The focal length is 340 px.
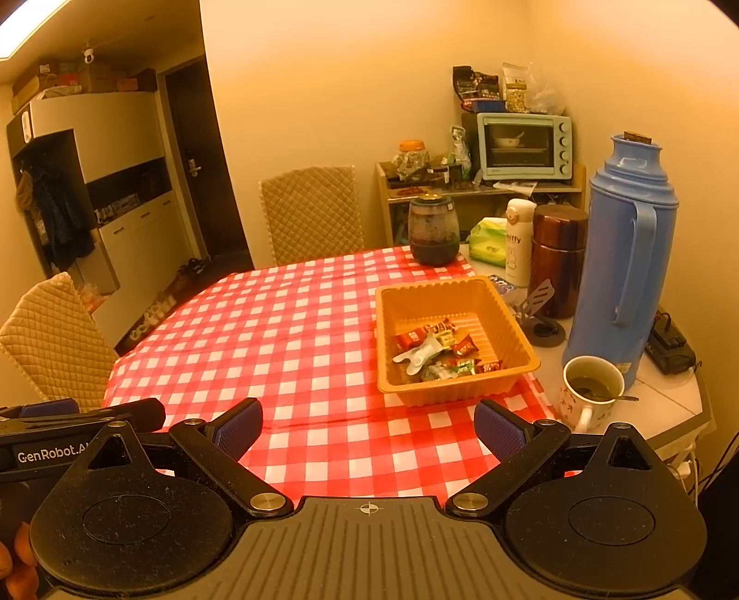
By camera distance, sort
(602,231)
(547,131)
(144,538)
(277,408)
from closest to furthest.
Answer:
1. (144,538)
2. (602,231)
3. (277,408)
4. (547,131)

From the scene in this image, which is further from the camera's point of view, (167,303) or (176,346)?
(167,303)

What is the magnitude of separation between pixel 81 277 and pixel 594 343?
2.948 meters

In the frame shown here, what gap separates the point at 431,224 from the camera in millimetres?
774

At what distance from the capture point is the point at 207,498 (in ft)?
0.177

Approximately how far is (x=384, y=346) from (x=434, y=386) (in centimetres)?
10.7

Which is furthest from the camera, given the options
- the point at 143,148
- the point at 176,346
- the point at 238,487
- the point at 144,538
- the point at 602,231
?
the point at 143,148

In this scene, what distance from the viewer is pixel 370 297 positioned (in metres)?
0.749

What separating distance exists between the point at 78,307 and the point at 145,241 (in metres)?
1.833

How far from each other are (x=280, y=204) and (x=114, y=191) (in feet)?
6.433

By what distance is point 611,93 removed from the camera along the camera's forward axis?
2.645 feet

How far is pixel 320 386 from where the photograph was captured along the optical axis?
0.532m

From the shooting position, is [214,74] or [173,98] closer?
[214,74]

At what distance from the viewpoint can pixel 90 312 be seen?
5.917ft

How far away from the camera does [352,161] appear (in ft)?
5.048

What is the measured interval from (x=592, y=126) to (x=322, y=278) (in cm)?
123.3

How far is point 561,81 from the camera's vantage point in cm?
108.2

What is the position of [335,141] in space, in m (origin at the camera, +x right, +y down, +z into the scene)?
(-0.155, -0.847, 1.488)

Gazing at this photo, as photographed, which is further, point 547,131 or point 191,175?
point 191,175

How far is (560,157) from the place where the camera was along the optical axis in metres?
1.220

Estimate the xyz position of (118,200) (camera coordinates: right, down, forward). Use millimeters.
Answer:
(-2111, -1002, 2225)

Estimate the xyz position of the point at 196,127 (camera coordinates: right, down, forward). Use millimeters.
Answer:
(-1688, -1891, 2720)

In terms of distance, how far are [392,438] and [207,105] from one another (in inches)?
137.74
